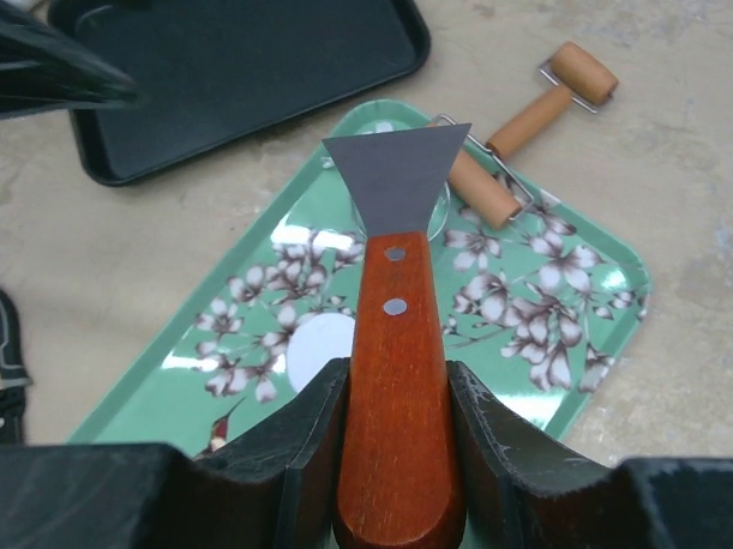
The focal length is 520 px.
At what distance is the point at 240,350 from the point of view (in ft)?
1.46

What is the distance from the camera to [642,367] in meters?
0.40

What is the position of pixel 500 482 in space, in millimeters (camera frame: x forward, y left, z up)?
(65, -17, -27)

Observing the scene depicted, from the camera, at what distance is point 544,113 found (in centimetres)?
44.2

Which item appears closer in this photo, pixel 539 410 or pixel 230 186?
pixel 539 410

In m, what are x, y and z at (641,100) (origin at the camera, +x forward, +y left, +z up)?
(0.461, -0.253, 0.161)

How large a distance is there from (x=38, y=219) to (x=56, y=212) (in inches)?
0.71

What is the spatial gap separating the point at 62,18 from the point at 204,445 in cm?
45.6

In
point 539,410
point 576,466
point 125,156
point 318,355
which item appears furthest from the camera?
point 125,156

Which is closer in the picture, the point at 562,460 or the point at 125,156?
the point at 562,460

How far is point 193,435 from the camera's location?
432 mm

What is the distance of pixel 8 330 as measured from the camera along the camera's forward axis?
1.554 ft

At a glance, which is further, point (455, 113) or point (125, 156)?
point (125, 156)

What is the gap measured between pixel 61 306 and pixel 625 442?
19.37 inches

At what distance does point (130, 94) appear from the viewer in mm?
212

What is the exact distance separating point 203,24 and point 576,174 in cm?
40.3

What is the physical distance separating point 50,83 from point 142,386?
1.011 ft

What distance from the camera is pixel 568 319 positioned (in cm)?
41.3

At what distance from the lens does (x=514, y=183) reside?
1.452ft

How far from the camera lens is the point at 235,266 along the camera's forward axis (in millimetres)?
464

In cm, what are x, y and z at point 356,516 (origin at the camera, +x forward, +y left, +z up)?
(9.5, 0.2, -4.5)

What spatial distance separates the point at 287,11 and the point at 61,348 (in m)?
0.39

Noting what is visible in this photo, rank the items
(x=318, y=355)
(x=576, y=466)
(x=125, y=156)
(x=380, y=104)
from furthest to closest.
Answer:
(x=125, y=156) > (x=380, y=104) > (x=318, y=355) > (x=576, y=466)
